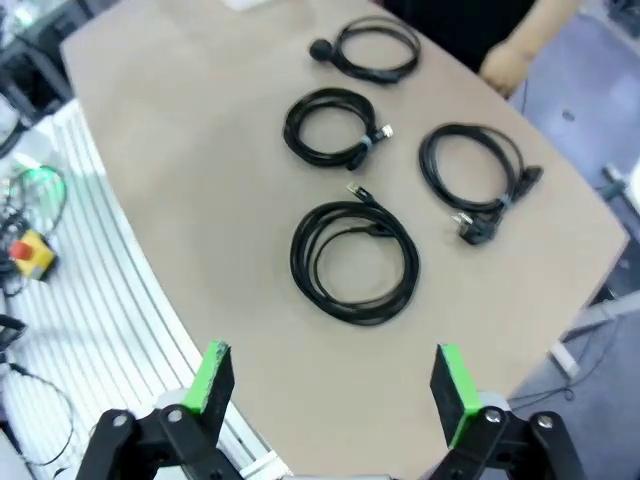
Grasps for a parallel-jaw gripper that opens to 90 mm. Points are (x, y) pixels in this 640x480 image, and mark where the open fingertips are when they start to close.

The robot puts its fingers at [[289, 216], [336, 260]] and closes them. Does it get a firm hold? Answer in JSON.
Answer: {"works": true}

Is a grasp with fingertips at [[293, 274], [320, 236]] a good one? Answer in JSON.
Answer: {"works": false, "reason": "too_narrow"}

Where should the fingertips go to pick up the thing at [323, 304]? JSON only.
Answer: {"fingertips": [[284, 251], [330, 258]]}

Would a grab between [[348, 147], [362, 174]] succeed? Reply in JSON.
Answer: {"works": true}

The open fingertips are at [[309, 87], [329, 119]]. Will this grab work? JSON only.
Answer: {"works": true}

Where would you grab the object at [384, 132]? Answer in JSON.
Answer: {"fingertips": [[291, 99], [323, 119]]}

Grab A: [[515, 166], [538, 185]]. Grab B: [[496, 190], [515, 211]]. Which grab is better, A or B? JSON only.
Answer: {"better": "B", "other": "off_balance"}

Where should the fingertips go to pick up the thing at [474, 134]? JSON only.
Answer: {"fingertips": [[414, 141], [441, 157]]}

